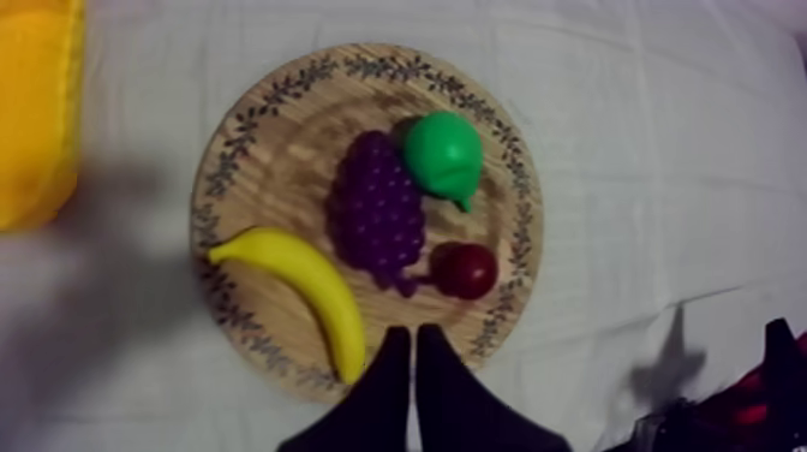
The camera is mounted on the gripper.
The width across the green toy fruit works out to 7.0 cm.
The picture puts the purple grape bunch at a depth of 36.1 cm.
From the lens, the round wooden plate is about 37.9 cm away.
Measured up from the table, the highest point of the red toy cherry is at 4.9 cm.
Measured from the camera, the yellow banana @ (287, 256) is 35.0 cm away.
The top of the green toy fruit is 6.4 cm above the table.
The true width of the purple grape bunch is 8.4 cm.
